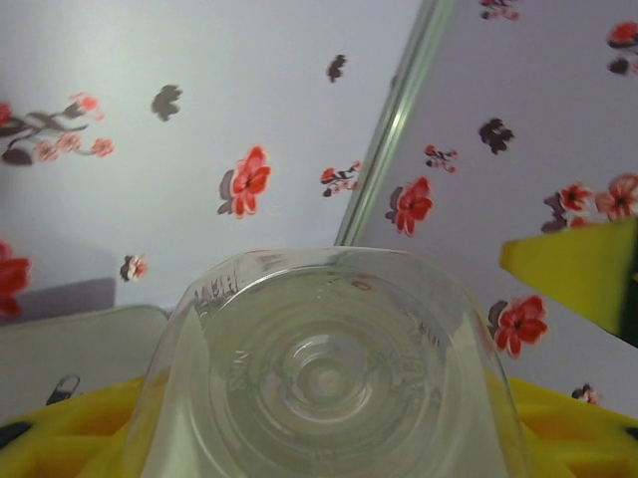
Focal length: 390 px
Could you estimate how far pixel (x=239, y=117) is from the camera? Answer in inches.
20.8 inches
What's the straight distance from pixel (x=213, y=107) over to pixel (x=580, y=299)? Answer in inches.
18.6 inches
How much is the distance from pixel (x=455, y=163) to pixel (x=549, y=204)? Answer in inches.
6.5 inches
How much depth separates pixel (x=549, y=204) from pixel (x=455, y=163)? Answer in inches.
3.6 inches
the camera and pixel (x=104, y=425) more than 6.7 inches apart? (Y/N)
N
